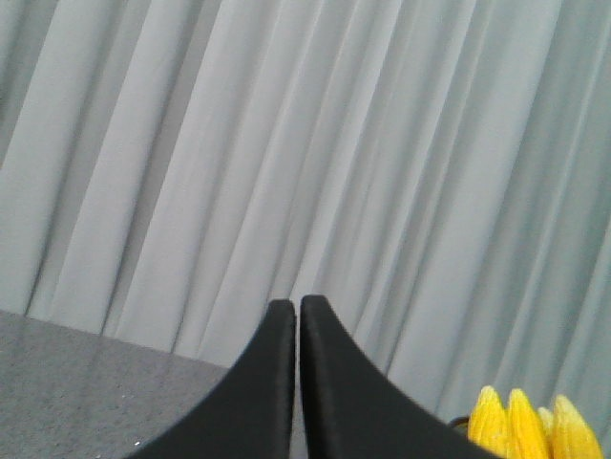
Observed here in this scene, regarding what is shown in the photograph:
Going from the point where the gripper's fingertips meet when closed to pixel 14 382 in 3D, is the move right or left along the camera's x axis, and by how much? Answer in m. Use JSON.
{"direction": "left", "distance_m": 0.343}

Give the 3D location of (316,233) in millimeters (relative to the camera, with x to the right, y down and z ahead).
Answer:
(36, 39, 808)

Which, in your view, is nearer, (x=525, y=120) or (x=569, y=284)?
(x=525, y=120)

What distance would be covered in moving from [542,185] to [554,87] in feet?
0.561

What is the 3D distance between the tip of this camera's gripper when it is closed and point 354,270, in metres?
0.733

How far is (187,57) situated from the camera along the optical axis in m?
0.788

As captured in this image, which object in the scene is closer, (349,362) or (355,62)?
(349,362)

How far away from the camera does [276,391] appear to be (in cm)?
7.6

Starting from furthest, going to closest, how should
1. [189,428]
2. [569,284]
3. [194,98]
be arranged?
[569,284] > [194,98] > [189,428]

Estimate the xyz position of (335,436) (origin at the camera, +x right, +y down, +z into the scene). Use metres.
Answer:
(0.005, 0.030, 0.063)

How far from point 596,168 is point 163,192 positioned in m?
0.758

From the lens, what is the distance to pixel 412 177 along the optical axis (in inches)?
31.82

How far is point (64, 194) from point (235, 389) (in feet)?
2.637

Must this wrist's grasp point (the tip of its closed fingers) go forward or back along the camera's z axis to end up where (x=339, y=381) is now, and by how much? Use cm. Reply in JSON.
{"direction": "back", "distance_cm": 4.2}

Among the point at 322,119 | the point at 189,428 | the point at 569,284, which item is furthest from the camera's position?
the point at 569,284

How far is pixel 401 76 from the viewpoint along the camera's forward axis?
0.809 metres

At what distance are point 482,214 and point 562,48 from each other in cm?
32.2

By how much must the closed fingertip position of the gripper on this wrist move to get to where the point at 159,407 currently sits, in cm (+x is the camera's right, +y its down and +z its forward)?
(-17.7, 22.7, 50.3)

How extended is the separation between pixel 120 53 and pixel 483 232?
681 mm

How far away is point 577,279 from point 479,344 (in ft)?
0.700

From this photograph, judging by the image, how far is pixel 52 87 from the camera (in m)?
0.754

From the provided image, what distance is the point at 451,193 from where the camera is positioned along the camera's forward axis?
84.0 cm

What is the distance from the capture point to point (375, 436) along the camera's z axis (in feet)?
0.206

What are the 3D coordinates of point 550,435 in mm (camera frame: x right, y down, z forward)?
(258, 227, 485)

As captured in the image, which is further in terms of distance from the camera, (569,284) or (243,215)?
(569,284)

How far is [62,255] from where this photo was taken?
0.792 metres

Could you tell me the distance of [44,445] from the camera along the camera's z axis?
0.489 metres
